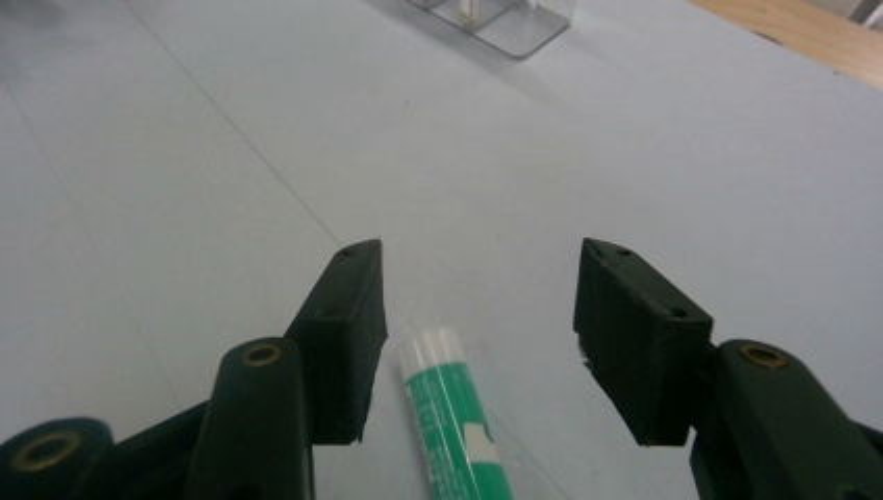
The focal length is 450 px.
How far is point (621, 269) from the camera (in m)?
0.085
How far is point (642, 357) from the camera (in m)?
0.075
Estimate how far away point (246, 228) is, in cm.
22.6
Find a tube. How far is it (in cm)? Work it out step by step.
Location: (448, 407)
Edge pixels: (420, 432), (481, 410)
Apparent size = √((481 - 420)² + (432 - 410)²) = 65 px
Actual size ≈ 2.2 cm
Distance = focal length × actual size / apparent size = 450 × 2.2 / 65 = 15.2 cm
